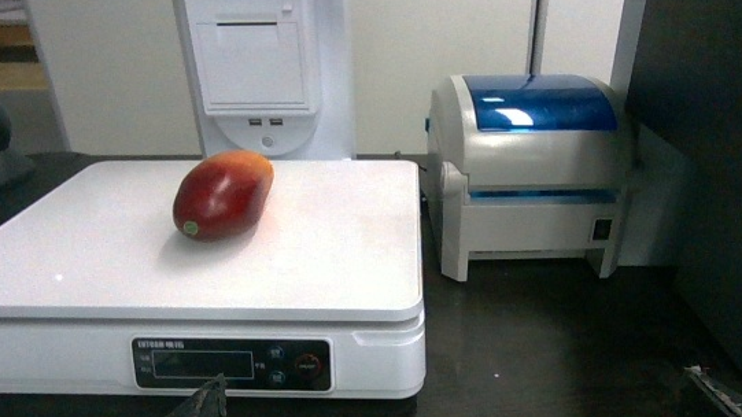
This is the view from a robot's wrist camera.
Prompt: Relative to my fingertips, how far to the side is the white-and-blue label printer?
1: left by 0.103 metres 2: right by 0.103 metres
Response: 2: right by 0.103 metres

Prompt: If I wanted my jaws lined up with the scale at (99, 328), how far would I slide sideways?
1: left by 0.204 metres 2: right by 0.204 metres
Response: 1: left by 0.204 metres

Prompt: How far should I advance the hand so its fingertips are level with the scale at (99, 328)?
1: 0.106 metres 2: 0.052 metres 3: 0.438 metres 4: 0.215 metres
Response: 4: 0.215 metres

Prompt: The white-and-blue label printer: how far in front of the fingers, along the direction the hand points?
1: 0.246 metres 2: 0.632 metres 3: 0.154 metres 4: 0.394 metres
Response: 4: 0.394 metres

